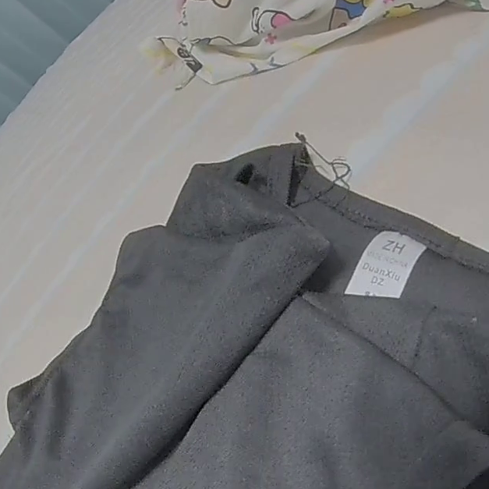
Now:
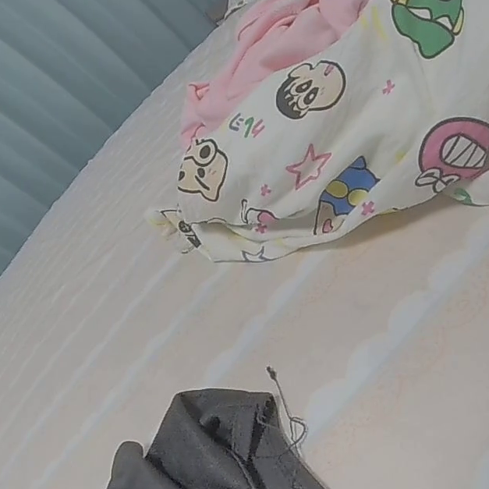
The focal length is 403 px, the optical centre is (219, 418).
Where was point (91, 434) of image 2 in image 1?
[80, 264]
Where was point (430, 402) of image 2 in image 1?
[477, 129]
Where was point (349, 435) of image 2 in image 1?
[400, 165]
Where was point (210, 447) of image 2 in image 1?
[245, 191]
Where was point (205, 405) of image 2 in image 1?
[231, 166]
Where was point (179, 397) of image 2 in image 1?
[199, 167]
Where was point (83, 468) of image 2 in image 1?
[74, 294]
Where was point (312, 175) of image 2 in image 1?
out of view
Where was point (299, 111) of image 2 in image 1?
out of view
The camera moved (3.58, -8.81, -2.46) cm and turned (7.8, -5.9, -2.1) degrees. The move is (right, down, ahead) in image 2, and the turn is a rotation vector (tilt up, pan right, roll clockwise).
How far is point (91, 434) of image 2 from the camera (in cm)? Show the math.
In image 1: (80, 264)
Lens distortion: too large to triangulate
Estimated depth: about 31.1 cm
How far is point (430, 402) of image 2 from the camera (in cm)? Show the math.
In image 1: (477, 129)
Lens distortion: too large to triangulate
Estimated depth: about 15.1 cm
